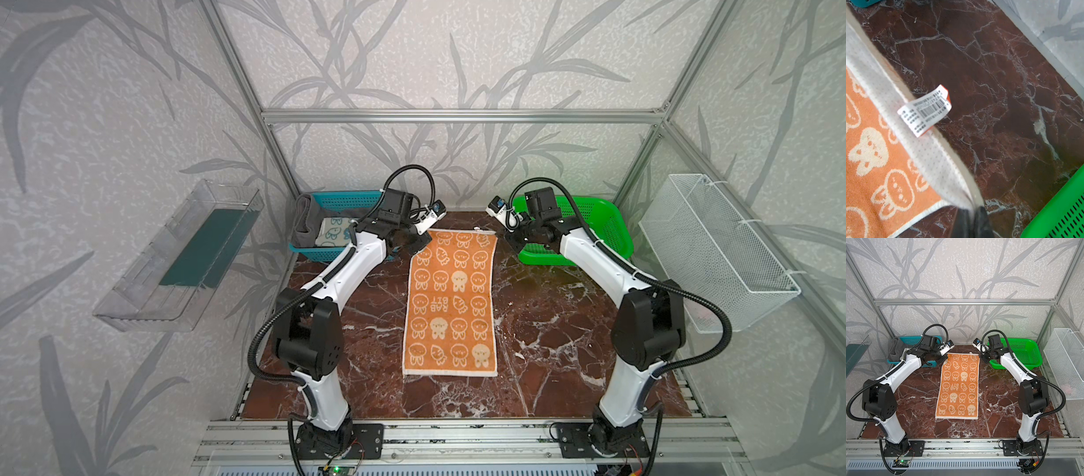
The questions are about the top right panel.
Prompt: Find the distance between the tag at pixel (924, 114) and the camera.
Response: 109 millimetres.

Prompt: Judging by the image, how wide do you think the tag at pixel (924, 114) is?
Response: 17 millimetres.

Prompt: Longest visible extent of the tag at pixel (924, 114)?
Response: 29 millimetres.

